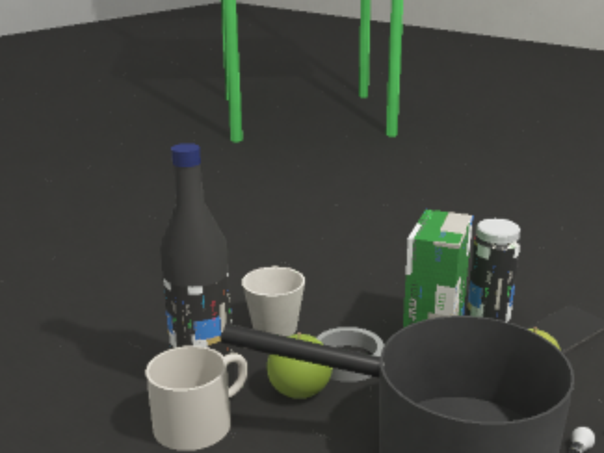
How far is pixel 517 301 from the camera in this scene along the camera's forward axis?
3.742ft

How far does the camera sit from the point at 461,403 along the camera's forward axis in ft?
2.972

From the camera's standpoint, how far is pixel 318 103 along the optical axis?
219.3 cm

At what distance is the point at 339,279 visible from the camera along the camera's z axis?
1.214m

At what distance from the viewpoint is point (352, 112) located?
6.906 ft

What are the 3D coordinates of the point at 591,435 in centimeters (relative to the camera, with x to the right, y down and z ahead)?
(31.9, 23.0, 82.1)

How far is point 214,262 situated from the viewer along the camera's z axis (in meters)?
0.877

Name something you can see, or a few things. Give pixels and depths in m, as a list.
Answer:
- pot [463,387]: 0.912 m
- cup [274,309]: 1.021 m

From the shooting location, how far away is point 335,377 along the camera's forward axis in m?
0.961

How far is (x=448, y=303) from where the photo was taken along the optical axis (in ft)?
3.146
